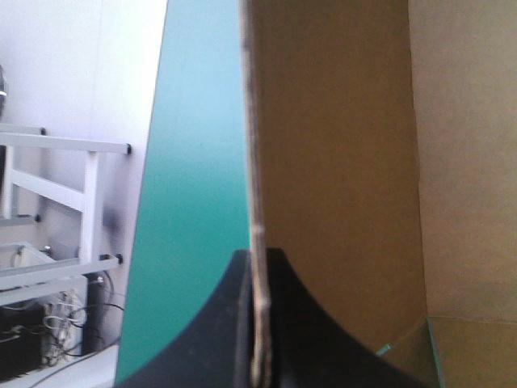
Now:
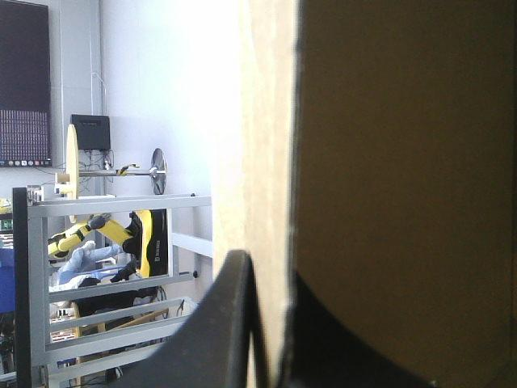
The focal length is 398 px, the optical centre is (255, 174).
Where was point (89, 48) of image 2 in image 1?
out of view
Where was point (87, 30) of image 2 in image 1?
out of view
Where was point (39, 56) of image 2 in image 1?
out of view
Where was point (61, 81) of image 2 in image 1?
out of view
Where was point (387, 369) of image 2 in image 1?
on the gripper
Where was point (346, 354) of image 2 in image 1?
on the gripper
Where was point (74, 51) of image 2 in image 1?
out of view
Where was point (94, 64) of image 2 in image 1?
out of view
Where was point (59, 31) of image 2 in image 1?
out of view
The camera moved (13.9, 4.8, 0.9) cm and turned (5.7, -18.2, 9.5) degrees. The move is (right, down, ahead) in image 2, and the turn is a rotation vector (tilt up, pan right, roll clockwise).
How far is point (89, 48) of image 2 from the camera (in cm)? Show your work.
Same point in image 1: out of view, so can't triangulate
Depth by eye ≈ 421.9 cm
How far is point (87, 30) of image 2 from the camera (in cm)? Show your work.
Same point in image 1: out of view, so can't triangulate
Depth by eye ≈ 423.4 cm
